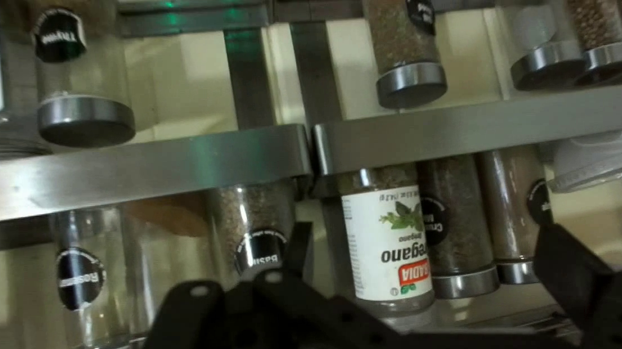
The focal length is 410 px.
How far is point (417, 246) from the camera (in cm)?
21.3
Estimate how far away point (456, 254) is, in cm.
23.8
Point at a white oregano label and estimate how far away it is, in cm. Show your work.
Position in the image: (383, 212)
Endpoints: (380, 191), (395, 299)
Size in the image = sqrt((395 - 380)**2 + (299 - 191)**2) = 109 px
Real size ~ 5.6 cm
Depth = focal length * real size / size in the image = 410 * 5.6 / 109 = 21.1 cm
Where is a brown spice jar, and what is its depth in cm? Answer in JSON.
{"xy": [598, 10], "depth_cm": 27.7}
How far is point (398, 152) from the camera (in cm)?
19.7
